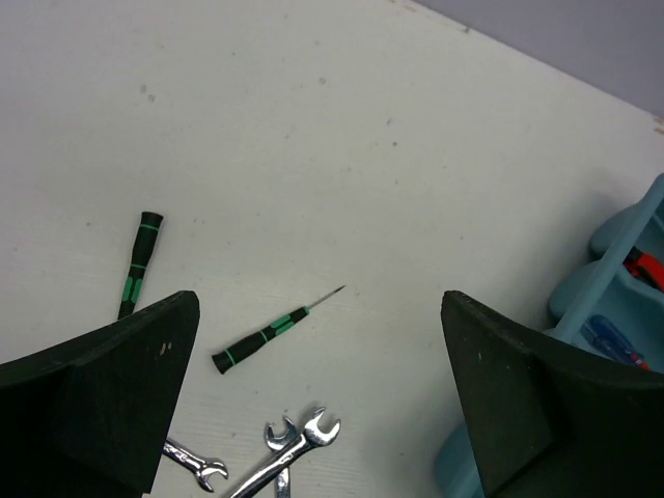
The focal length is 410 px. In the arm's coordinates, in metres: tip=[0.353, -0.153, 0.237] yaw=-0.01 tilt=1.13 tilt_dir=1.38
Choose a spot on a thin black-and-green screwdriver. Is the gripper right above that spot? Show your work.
Thin black-and-green screwdriver: pixel (252, 342)
Where the gripper would land: (233, 323)
Gap right in the image ≈ 0.016 m
Gap up in the image ≈ -0.018 m
Image right, in the arm's axes = (cos(yaw), sin(yaw)) = (cos(-0.01), sin(-0.01)) = (1.000, -0.010)
Image up, in the arm's axes = (-sin(yaw), cos(yaw)) = (0.010, 1.000)
Move = gap right * image right + gap up * image up = 0.016 * (1.000, -0.010) + (-0.018) * (0.010, 1.000) = (0.016, -0.018) m
New position = tip + move = (0.353, -0.153) + (0.016, -0.018) = (0.369, -0.171) m
Distance to move = sqrt(0.016^2 + (-0.018)^2) = 0.024 m
Lined up (within 0.02 m)? 0.024 >= 0.02, so no
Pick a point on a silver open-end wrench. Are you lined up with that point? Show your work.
Silver open-end wrench: pixel (275, 443)
Where the gripper would land: (233, 323)
Gap right in the image ≈ 0.041 m
Gap up in the image ≈ -0.108 m
Image right, in the arm's axes = (cos(yaw), sin(yaw)) = (cos(-0.01), sin(-0.01)) = (1.000, -0.010)
Image up, in the arm's axes = (-sin(yaw), cos(yaw)) = (0.010, 1.000)
Move = gap right * image right + gap up * image up = 0.041 * (1.000, -0.010) + (-0.108) * (0.010, 1.000) = (0.040, -0.108) m
New position = tip + move = (0.353, -0.153) + (0.040, -0.108) = (0.393, -0.261) m
Distance to move = sqrt(0.040^2 + (-0.108)^2) = 0.115 m
Lined up (within 0.02 m)? 0.115 >= 0.02, so no
